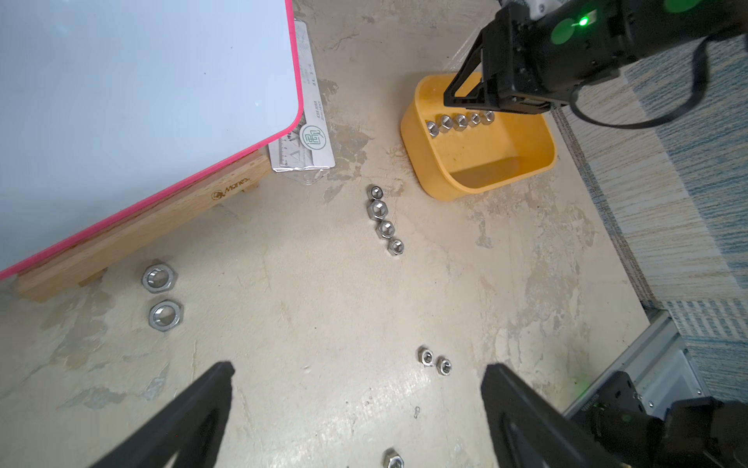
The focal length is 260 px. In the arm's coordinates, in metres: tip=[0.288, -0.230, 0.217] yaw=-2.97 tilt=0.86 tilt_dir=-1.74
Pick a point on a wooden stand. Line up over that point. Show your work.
Wooden stand: pixel (141, 231)
Spot straight below the gripper: (296, 342)
Offset right in the picture ≈ -0.129 m
Offset up in the picture ≈ 0.080 m
Picture right, in the arm's axes = (cos(yaw), sin(yaw)) = (cos(-2.97), sin(-2.97)) = (-0.985, -0.171)
Picture up, in the arm's axes = (-sin(yaw), cos(yaw)) = (0.171, -0.985)
Move = offset right × picture right + offset up × picture up = -0.129 × (-0.985, -0.171) + 0.080 × (0.171, -0.985) = (0.141, -0.057) m
Goal = tip + move = (0.288, -0.230) + (0.141, -0.057) = (0.429, -0.287) m
Distance to move = √(0.141² + (-0.057)²) = 0.152 m
Lined up to begin with (within 0.02 m)? 0.152 ≥ 0.02, so no
